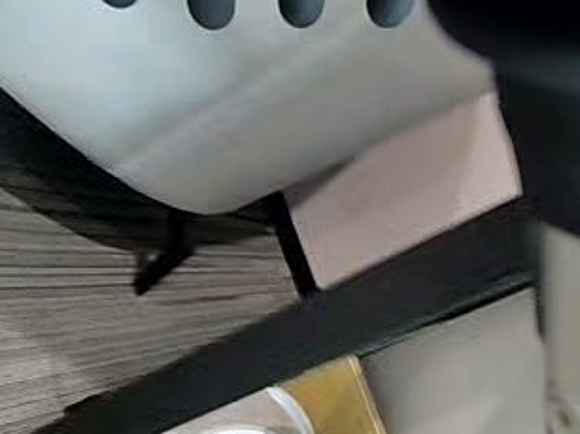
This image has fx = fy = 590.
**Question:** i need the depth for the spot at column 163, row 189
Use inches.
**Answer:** 26.8 in, roughly.

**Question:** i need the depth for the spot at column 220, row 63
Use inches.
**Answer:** 21.6 in, roughly.

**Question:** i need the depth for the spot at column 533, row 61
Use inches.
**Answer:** 2.4 in, roughly.

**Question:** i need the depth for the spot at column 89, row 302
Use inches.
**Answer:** 28.0 in, roughly.

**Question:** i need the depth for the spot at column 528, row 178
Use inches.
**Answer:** 3.0 in, roughly.

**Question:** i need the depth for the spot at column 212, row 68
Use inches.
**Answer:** 21.8 in, roughly.

